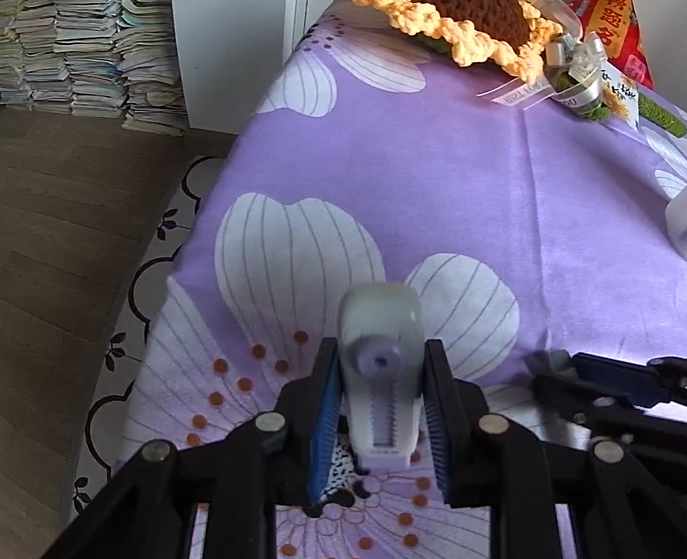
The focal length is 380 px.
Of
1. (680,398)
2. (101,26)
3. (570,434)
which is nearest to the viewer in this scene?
(680,398)

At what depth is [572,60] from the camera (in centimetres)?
25.9

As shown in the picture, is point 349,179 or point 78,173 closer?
point 349,179

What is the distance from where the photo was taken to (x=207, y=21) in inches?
21.80

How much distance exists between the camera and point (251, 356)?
0.154 meters

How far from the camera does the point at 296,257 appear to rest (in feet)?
0.584

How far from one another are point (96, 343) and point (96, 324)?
0.041m

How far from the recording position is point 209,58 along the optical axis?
24.72 inches

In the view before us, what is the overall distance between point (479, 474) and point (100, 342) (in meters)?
0.787

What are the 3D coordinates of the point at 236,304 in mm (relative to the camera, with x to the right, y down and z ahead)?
(-47, 11, 163)

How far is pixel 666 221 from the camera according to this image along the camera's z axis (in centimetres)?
23.4

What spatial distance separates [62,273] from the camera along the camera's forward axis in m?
0.698

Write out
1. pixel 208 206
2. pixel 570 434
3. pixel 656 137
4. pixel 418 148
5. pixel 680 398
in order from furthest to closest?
1. pixel 656 137
2. pixel 418 148
3. pixel 208 206
4. pixel 570 434
5. pixel 680 398

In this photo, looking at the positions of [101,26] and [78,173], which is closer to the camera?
[101,26]

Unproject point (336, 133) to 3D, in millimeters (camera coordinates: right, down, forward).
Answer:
(-6, -88, 222)

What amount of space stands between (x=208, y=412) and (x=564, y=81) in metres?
0.355

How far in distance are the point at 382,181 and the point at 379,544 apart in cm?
18.0

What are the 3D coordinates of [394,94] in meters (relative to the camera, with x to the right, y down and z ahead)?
(0.034, -0.132, 0.250)

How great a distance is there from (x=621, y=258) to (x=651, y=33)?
61.1 centimetres

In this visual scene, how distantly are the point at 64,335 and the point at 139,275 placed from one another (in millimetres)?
220

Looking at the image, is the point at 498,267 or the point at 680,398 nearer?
the point at 680,398

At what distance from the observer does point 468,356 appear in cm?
16.5

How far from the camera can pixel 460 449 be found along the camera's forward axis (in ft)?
0.220
